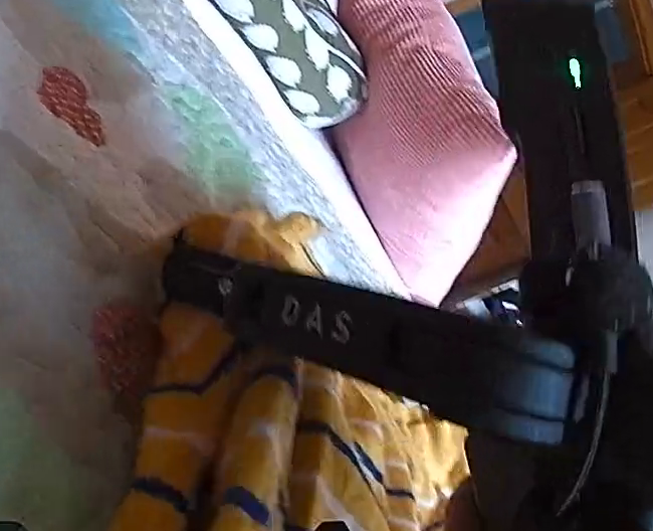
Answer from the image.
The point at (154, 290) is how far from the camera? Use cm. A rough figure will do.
23 cm.
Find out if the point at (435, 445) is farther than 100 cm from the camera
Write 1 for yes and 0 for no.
0
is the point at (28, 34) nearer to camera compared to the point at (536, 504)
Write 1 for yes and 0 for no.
0
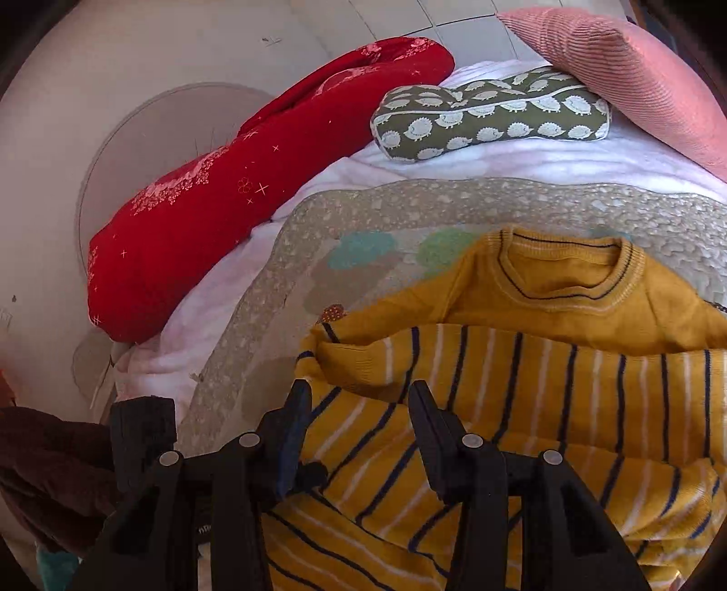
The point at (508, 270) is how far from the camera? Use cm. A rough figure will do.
21 cm.
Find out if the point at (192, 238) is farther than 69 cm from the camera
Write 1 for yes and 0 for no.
0
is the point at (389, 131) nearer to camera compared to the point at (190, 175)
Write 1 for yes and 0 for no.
1
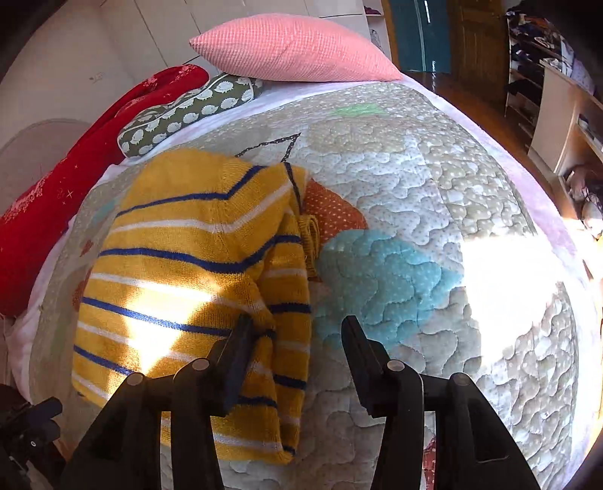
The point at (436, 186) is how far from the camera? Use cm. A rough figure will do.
16 cm.
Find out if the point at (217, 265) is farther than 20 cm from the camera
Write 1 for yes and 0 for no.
0
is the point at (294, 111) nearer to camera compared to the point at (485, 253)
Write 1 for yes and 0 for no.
0
